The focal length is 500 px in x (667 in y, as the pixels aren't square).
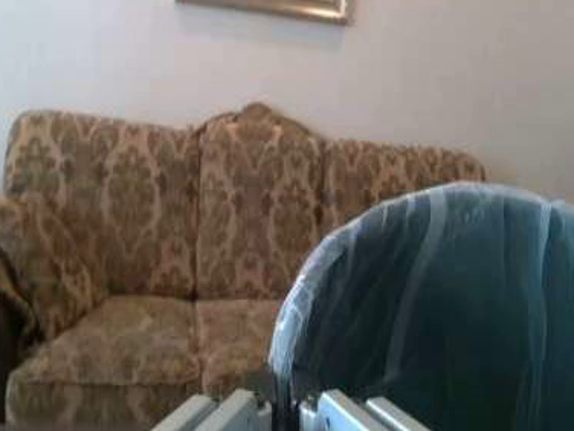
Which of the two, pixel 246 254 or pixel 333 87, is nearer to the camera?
pixel 246 254

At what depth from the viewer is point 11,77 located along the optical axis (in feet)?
6.810

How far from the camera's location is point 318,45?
238.8cm

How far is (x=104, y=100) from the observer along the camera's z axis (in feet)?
7.144

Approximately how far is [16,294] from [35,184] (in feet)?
1.751

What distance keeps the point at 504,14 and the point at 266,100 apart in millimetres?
1268

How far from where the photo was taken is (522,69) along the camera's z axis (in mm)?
2638

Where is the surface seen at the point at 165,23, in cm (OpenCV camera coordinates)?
(-55.3, -65.1, 221.2)

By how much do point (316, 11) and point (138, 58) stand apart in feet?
2.773

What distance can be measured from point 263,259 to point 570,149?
1.794m

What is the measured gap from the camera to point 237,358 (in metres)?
1.481

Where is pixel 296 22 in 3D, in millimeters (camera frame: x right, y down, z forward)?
(40, -686, 2356)

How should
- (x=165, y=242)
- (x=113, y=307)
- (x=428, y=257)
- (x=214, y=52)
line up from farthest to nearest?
(x=214, y=52) > (x=165, y=242) > (x=113, y=307) > (x=428, y=257)

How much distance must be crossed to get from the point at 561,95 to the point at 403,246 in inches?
109.85

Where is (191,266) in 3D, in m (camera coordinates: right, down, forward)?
(-0.388, 0.152, 1.975)

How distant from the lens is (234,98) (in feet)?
7.604

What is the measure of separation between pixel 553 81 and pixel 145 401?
2394mm

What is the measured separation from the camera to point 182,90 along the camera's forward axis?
225.6 centimetres

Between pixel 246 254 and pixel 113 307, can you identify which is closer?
pixel 113 307

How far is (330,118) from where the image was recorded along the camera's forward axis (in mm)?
2434

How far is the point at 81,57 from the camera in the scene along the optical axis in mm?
2138

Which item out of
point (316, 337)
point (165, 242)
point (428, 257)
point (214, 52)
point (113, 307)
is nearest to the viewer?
point (316, 337)

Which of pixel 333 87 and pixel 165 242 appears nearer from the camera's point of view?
pixel 165 242
